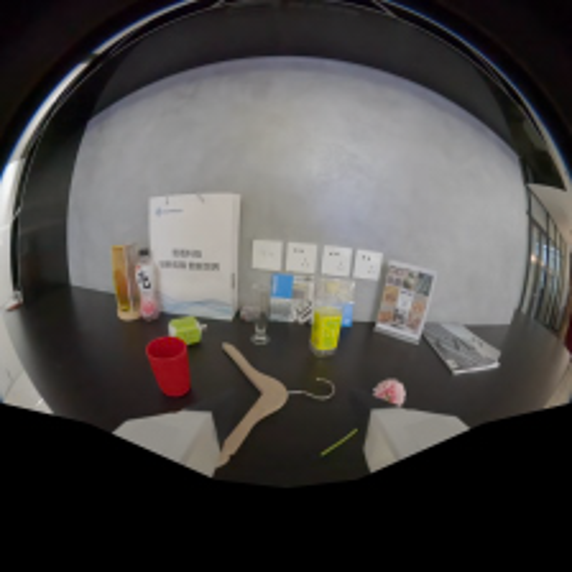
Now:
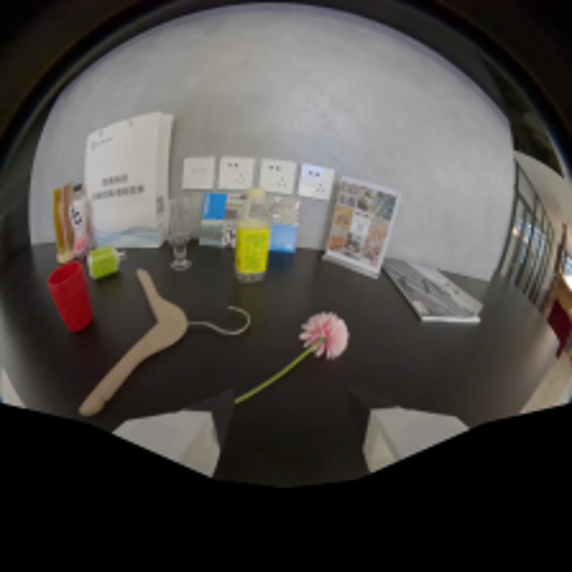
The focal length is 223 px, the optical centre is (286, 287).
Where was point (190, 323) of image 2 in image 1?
[289, 392]
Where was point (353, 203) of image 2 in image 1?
[399, 283]
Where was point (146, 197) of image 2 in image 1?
[221, 275]
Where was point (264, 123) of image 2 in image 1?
[323, 211]
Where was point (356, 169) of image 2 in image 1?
[399, 250]
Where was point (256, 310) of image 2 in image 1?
[335, 379]
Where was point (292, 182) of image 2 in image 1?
[348, 266]
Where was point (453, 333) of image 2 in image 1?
[477, 380]
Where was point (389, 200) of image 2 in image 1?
[427, 279]
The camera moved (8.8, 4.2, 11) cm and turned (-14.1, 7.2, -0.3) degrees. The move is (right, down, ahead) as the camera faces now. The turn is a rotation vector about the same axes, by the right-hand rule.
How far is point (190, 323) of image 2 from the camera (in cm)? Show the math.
Same point in image 1: (289, 392)
Lens distortion: too large to triangulate
Depth ≈ 28.9 cm
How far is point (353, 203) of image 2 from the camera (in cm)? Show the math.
Same point in image 1: (399, 283)
Lens distortion: too large to triangulate
Depth ≈ 48.3 cm
